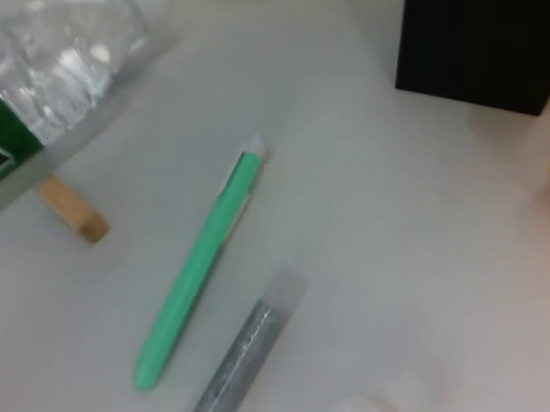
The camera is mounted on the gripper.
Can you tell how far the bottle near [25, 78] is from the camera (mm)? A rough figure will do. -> Judging by eye, the bottle near [25, 78] is 291 mm from the camera.
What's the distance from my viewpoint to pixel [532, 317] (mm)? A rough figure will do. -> From where the picture was taken, pixel [532, 317] is about 268 mm away.
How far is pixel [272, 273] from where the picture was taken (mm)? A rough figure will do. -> In camera coordinates, pixel [272, 273] has a depth of 287 mm.
